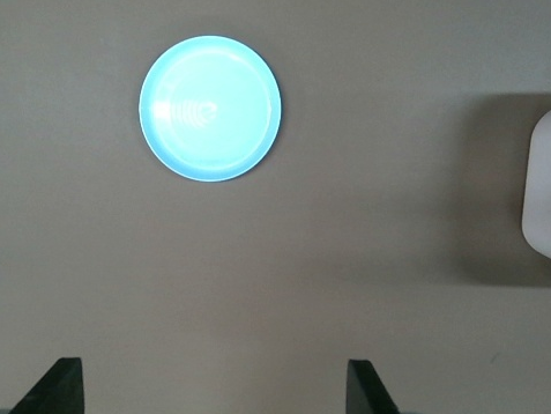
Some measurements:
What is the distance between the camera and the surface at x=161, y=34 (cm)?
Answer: 57.9
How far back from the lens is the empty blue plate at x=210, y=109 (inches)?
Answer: 23.1
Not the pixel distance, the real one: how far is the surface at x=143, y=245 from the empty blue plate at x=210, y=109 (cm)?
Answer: 21.0
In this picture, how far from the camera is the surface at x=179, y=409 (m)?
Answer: 0.650
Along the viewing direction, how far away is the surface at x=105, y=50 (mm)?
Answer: 579
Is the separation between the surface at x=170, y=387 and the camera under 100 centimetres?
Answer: yes
